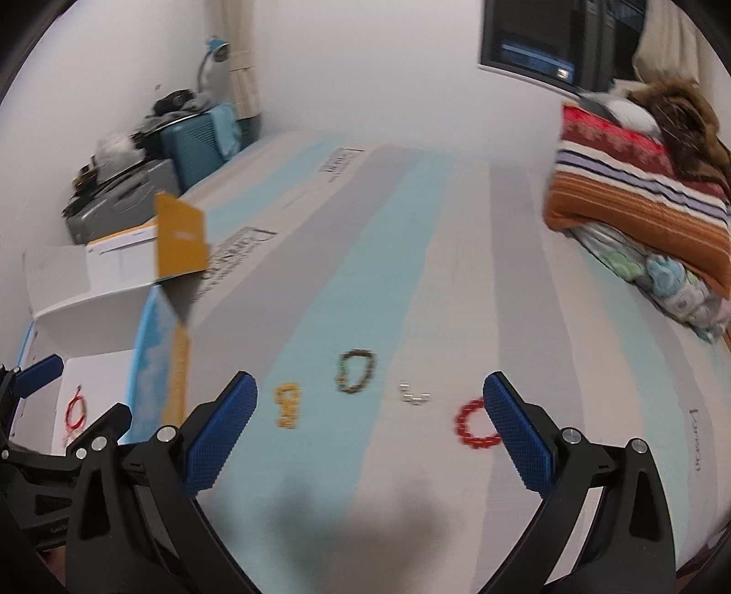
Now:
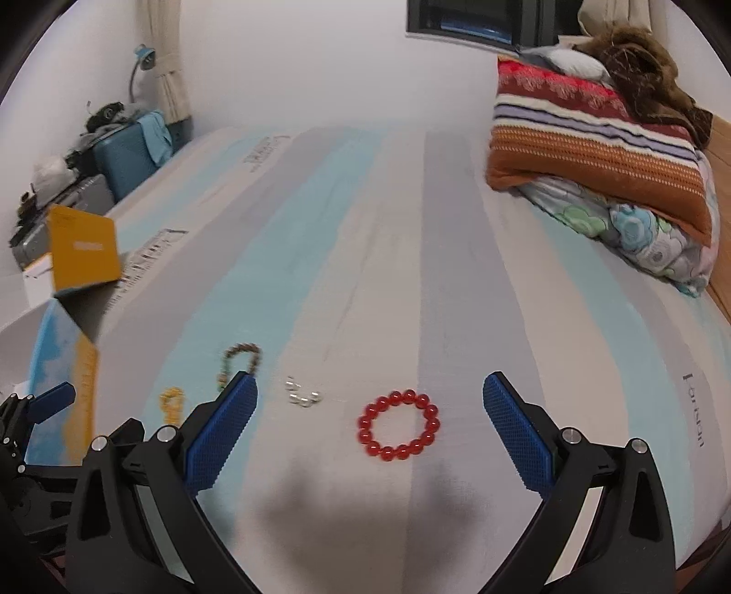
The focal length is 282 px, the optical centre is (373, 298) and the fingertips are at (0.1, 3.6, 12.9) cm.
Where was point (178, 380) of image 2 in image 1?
[293, 376]
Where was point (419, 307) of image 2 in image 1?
[496, 330]
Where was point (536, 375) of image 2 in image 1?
[578, 397]
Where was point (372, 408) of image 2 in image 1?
[466, 408]
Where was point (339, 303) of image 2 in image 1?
[436, 320]
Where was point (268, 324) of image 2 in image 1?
[378, 332]
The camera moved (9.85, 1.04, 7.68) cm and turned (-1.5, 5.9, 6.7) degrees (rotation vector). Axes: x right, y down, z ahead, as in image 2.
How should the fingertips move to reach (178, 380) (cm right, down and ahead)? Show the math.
In image 1: (293, 376)
Lens distortion: too large to triangulate
Depth ~ 25.7 cm
Right of the camera ~ -22.5 cm
Down from the camera ~ 9.5 cm
Offset = (right, down, depth) - fingertips = (-22.5, 9.5, 25.7) - (0.1, 3.6, 12.9) = (-22.6, 5.9, 12.8) cm
Between the fingers? no
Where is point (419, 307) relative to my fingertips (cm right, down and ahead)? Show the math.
In image 1: (496, 330)
Lens distortion: too large to triangulate
Depth ~ 36.0 cm
Right of the camera = (x - centre x) * depth / focal length = (419 - 373) * 36.0 / 282 = 5.9 cm
Down from the camera = (y - centre y) * depth / focal length = (307 - 298) * 36.0 / 282 = 1.1 cm
Offset = (right, down, depth) - fingertips = (5.9, 1.1, 36.0) - (0.1, 3.6, 12.9) = (5.8, -2.5, 23.1) cm
Between the fingers? no
